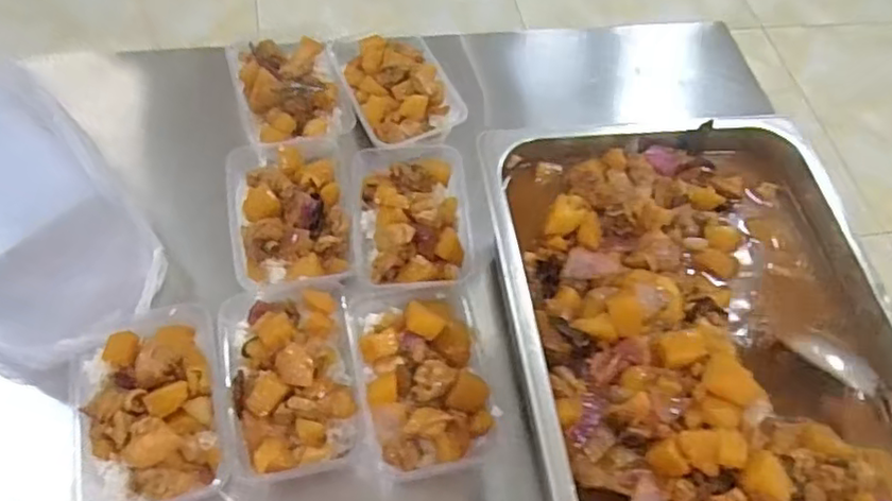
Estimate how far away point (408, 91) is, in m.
0.742
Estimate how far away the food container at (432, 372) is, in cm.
59.3
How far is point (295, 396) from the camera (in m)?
0.560
